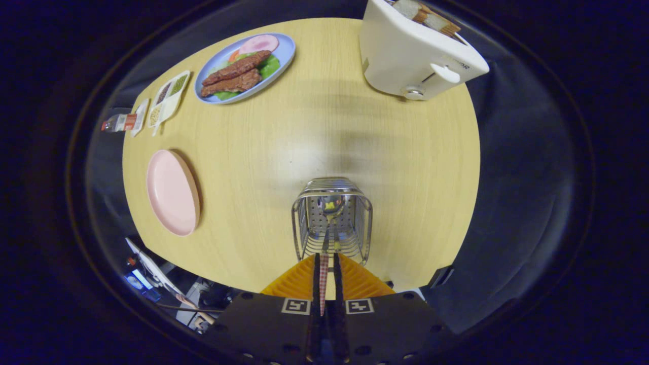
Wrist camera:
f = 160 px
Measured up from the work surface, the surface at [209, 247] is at 0.0 in.
